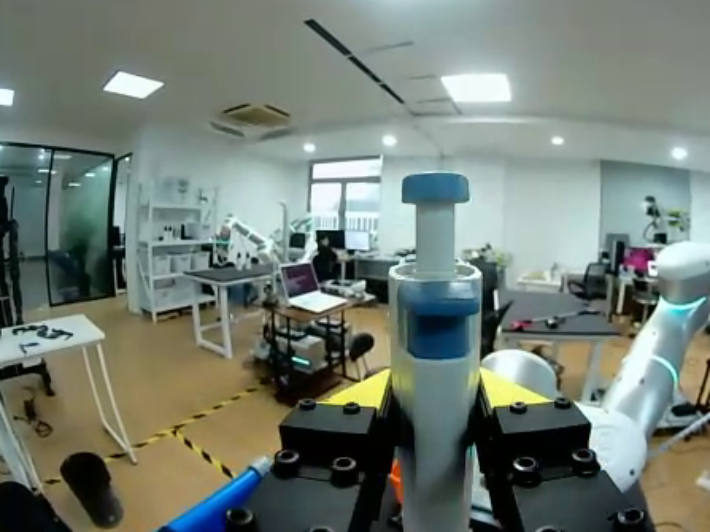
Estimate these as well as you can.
[request] What's the z-distance of the pipette at pixel (436, 327) from the camera, in m? Just the number.
[reply] 0.09
[request] what is the distance from camera to the spot at pixel (185, 64) minus the distance to the spot at pixel (275, 0)
Report lengths in m. Just the number.
[reply] 0.73
[request] Estimate depth: the spot at pixel (173, 346). Report lengths in m. Just the number.
[reply] 3.11
